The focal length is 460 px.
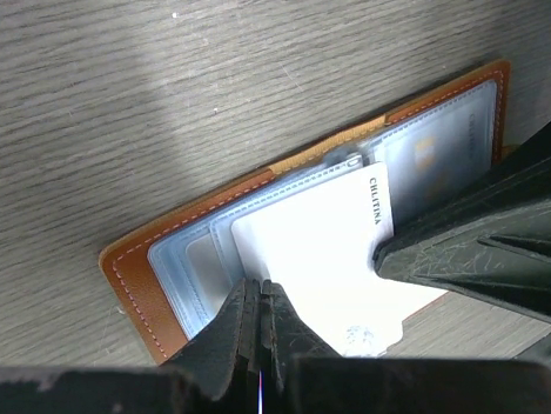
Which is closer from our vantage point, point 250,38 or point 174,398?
point 174,398

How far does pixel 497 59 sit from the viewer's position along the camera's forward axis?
17.5 centimetres

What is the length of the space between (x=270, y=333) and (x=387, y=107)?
95 mm

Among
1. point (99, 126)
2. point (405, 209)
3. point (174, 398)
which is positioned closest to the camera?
point (174, 398)

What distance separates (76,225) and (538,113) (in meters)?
0.191

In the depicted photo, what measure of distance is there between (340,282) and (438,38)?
9.0 cm

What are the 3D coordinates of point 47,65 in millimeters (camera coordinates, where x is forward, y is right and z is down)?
(103, -51, -32)

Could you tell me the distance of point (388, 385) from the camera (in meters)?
0.032

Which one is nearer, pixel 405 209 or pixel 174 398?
pixel 174 398

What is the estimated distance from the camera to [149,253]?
0.430 feet

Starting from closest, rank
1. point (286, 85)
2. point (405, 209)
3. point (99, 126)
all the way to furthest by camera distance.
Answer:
point (99, 126)
point (286, 85)
point (405, 209)

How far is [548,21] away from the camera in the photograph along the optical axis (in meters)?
0.181

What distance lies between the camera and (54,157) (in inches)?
4.39

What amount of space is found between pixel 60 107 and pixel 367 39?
0.090 m

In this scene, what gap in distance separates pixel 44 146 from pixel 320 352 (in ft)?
0.262

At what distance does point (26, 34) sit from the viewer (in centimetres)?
9.9

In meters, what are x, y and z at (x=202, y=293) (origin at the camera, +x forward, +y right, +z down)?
(0.145, -0.023, 0.027)

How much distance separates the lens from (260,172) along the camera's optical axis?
14.2 cm

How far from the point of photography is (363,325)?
184 millimetres

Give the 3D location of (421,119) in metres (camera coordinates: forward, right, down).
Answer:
(0.163, 0.051, -0.030)

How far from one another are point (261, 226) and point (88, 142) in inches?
2.19

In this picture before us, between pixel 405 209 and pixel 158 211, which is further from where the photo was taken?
pixel 405 209

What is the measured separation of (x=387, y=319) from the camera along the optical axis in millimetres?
189
